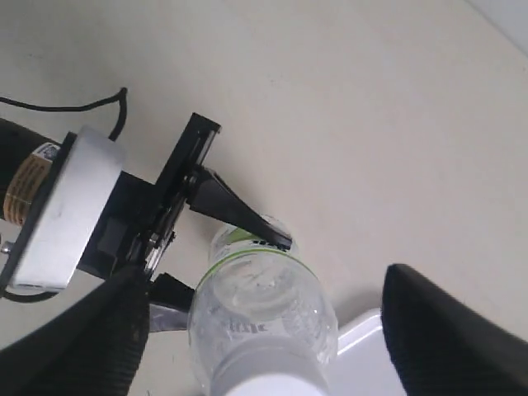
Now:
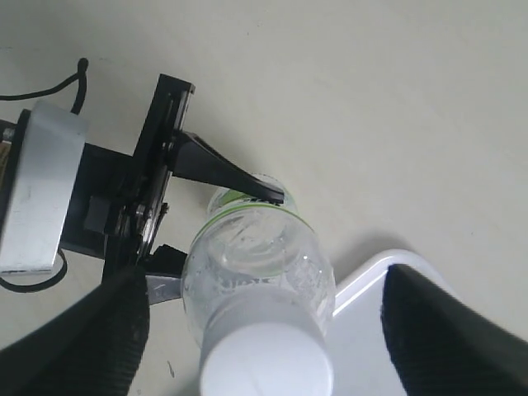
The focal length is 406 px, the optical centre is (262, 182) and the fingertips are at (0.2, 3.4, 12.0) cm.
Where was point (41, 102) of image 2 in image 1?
[87, 127]
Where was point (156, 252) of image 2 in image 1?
[156, 280]
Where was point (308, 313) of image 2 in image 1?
[314, 367]
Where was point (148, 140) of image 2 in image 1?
[172, 172]
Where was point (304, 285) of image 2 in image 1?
[301, 333]
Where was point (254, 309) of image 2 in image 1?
[265, 361]
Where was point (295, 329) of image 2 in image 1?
[302, 383]
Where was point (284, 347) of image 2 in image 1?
out of view
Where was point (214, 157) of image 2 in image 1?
[230, 195]
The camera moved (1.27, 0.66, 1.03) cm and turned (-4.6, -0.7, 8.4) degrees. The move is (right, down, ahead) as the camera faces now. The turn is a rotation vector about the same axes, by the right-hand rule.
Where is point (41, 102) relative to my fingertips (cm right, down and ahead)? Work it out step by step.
Match in image 1: (87, 127)
Lens distortion: small
With the camera's turn undone = (87, 127) rotated by (4.6, 0.7, -8.4) degrees = (82, 120)
Shift in x = 82 - 41 = 41 px
Pixels from centre = 82 - 262 = -180 px
Depth = (focal length × move right - pixels from centre × move ahead) / shift = (406 × 1.27 - (-180) × 1.03) / 41 = (515.62 - (-185.4)) / 41 = 701.02 / 41 = 17.1 cm
Right of the camera = (x - centre x) × depth / focal length = (41 - 262) × 17.1 / 406 = -9.3 cm
Down from the camera = (y - centre y) × depth / focal length = (102 - 182) × 17.1 / 406 = -3.4 cm
Offset = (right, down, depth) - fingertips = (-9.3, -3.4, 17.1) - (0.2, 3.4, 12.0) = (-9.5, -6.8, 5.1) cm
Would the fingertips close on that exact spot? no
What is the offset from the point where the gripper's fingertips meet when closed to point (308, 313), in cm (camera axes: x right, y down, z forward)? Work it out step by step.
Match in image 1: (314, 367)
Lens distortion: small
With the camera's turn undone = (314, 367) rotated by (4.6, 0.7, -8.4) degrees = (341, 320)
Shift in x = 341 - 308 = 33 px
Pixels from centre = 341 - 262 = 79 px
Depth = (focal length × move right - pixels from centre × move ahead) / shift = (406 × 1.27 - 79 × 1.03) / 33 = (515.62 - 81.37) / 33 = 434.25 / 33 = 13.2 cm
Right of the camera = (x - centre x) × depth / focal length = (308 - 262) × 13.2 / 406 = 1.5 cm
Down from the camera = (y - centre y) × depth / focal length = (313 - 182) × 13.2 / 406 = 4.3 cm
Offset = (right, down, depth) - fingertips = (1.5, 4.3, 13.2) - (0.2, 3.4, 12.0) = (1.3, 0.9, 1.2) cm
Would the fingertips close on that exact spot? maybe
